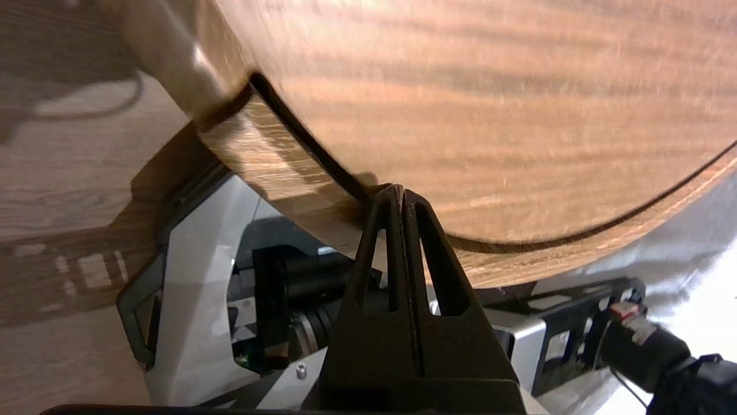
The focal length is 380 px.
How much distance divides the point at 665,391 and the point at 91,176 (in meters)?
0.899

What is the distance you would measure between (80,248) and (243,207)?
17.57 inches

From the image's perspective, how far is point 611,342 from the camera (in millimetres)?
496

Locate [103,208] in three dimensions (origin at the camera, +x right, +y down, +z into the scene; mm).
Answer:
(-491, -7, 691)

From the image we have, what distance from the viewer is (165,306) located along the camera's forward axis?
1.783 ft

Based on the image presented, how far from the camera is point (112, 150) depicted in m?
0.644

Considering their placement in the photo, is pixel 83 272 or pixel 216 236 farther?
pixel 83 272

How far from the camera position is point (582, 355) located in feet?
1.667

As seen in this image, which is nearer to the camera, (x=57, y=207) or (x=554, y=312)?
(x=554, y=312)

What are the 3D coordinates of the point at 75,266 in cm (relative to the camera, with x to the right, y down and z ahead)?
(-57.1, 10.4, 72.6)

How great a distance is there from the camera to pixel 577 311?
1.546ft

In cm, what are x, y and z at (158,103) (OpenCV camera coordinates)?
(-35.7, -18.5, 63.5)

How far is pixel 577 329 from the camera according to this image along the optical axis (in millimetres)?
483

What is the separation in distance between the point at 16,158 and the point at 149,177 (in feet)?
0.602

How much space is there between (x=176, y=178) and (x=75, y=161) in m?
0.156

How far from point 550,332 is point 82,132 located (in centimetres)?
75.5

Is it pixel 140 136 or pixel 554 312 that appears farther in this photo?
pixel 140 136

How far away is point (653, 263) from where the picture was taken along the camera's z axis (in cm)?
55.4

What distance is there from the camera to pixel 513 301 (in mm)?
471

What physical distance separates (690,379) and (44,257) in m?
1.007

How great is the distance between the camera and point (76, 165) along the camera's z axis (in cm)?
63.3
